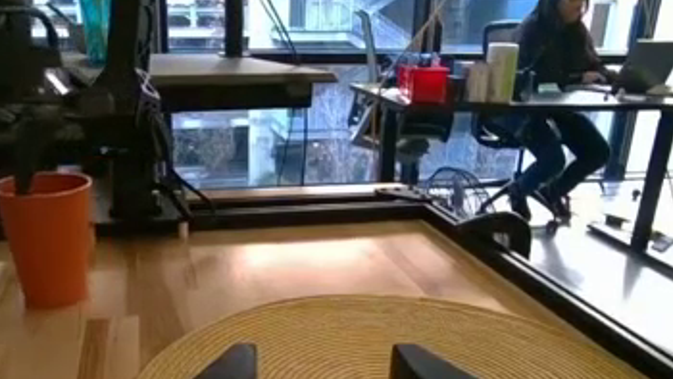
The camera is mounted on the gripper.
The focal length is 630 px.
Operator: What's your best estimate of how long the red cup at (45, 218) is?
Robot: approx. 0.116m
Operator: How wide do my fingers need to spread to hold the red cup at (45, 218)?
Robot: approx. 0.068m
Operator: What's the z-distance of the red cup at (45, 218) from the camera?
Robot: approx. 0.502m
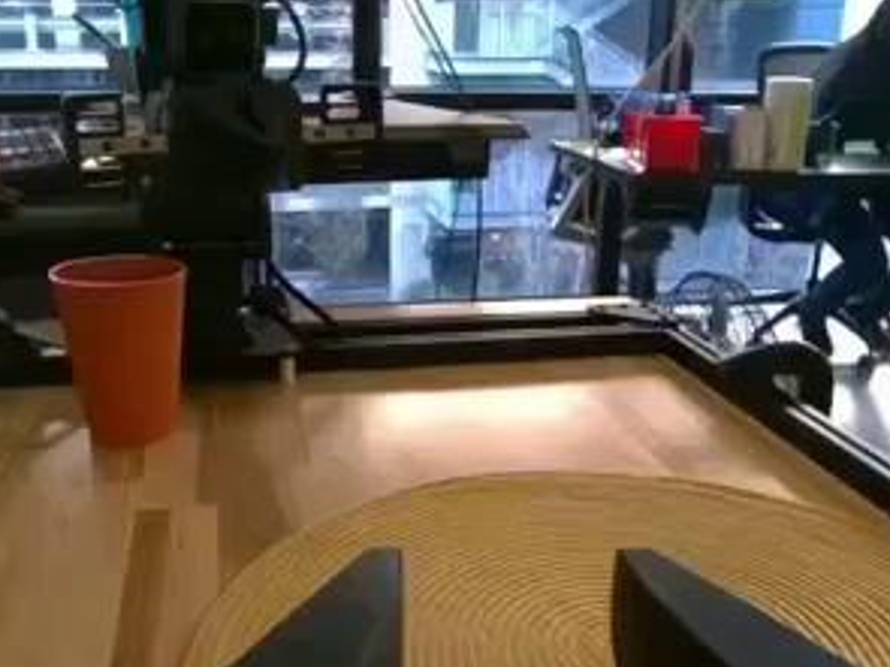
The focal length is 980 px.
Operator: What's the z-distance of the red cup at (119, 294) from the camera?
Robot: approx. 0.569m
